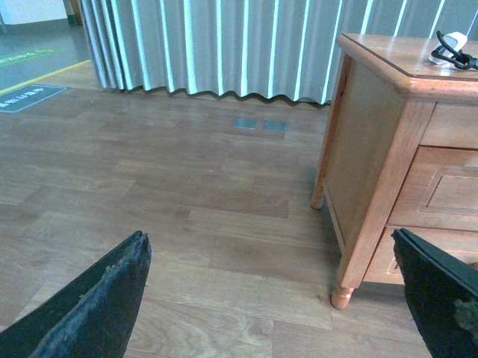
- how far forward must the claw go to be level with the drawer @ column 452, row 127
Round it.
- About 31 centimetres
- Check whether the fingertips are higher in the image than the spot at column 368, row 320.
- Yes
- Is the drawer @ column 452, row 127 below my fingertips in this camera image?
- No
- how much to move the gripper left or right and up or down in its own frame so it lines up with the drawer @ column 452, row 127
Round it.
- Right: 28 centimetres, down: 7 centimetres
